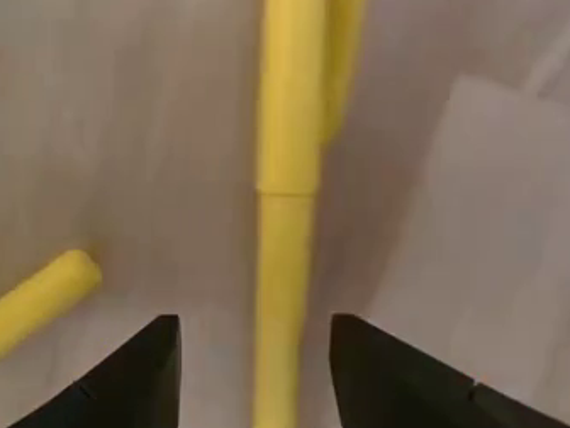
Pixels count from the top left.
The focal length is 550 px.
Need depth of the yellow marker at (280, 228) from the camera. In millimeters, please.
Approx. 111 mm
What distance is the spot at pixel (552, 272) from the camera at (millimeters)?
Approx. 132 mm
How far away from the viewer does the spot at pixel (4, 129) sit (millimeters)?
Approx. 100 mm
